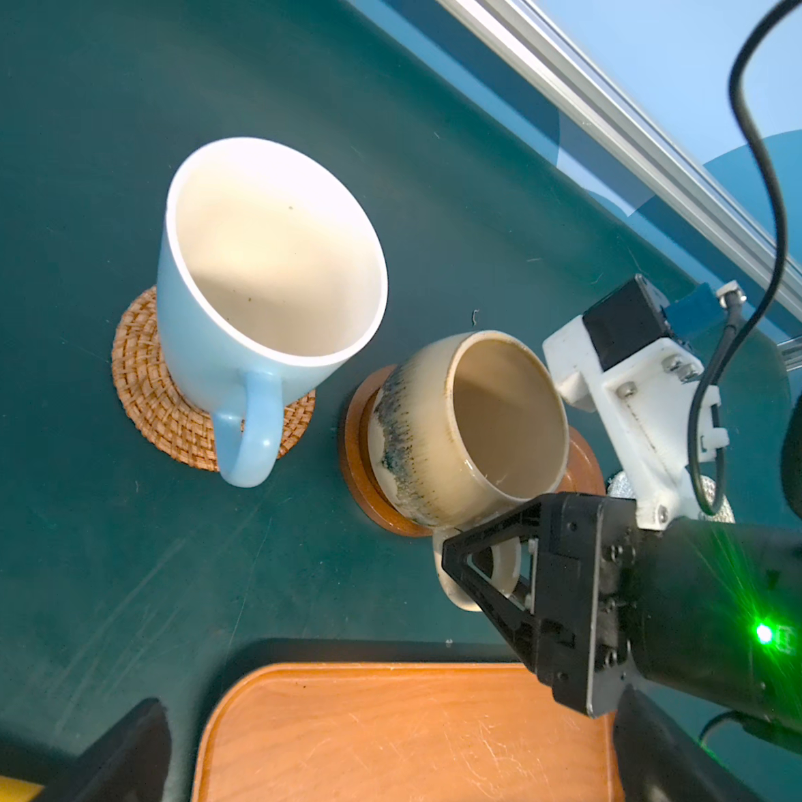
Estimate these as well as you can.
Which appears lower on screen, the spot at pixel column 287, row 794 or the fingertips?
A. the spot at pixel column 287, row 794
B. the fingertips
A
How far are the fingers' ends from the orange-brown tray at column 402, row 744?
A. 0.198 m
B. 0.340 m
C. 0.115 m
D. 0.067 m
A
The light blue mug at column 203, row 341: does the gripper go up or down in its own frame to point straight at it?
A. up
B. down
A
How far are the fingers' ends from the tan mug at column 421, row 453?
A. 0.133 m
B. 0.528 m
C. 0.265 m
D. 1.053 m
A
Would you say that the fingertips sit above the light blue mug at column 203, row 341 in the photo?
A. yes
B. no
B
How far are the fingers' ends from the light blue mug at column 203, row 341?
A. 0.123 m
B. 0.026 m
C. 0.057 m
A
